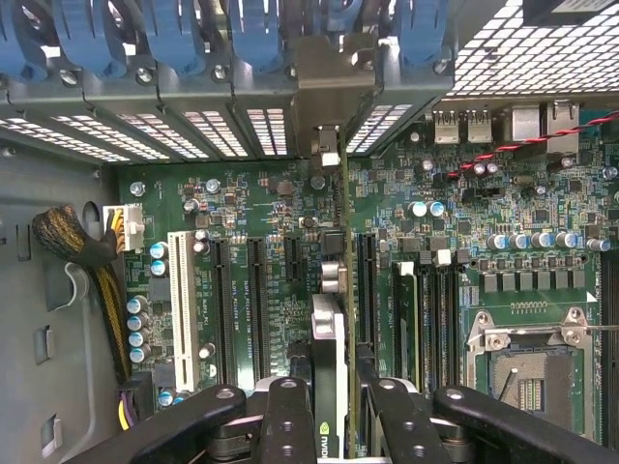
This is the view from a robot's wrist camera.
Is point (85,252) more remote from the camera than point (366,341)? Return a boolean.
False
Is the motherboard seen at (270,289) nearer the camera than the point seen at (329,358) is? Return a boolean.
False
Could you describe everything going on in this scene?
The inside of an open metal computer case is seen from above, with a green circuit board full of slots, capacitors and connectors. A dark robotic gripper reaches in from the bottom edge around an upright card marked with an NVIDIA logo. Blue plastic pieces line the top, and a bundle of black and yellow cables runs down the left side.
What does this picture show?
It shows a robotic gripper working inside an open computer case, around a card standing upright over a green circuit board.
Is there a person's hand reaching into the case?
No, no hand is visible.
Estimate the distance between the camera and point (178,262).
0.200 m
